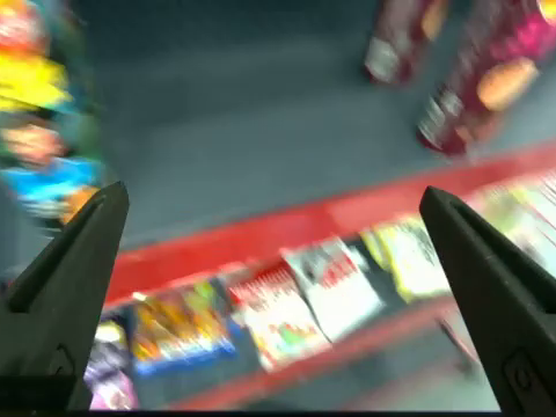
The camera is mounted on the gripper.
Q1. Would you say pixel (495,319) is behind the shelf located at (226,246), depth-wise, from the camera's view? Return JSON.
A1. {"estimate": false}

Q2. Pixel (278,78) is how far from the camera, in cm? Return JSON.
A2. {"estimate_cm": 45.5}

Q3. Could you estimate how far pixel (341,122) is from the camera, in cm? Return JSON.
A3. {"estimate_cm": 41.0}

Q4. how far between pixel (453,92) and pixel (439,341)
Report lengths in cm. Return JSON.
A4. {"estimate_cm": 94.6}

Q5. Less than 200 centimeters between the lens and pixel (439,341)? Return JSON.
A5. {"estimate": true}

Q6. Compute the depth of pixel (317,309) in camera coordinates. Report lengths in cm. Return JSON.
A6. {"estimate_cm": 67.5}

